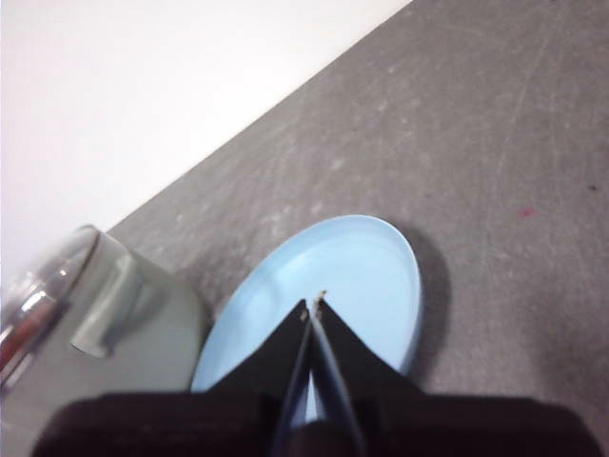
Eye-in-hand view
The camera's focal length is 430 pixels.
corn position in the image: Not found.
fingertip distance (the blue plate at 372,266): 18.9 cm.
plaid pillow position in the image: No plaid pillow visible.
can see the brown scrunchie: 0.
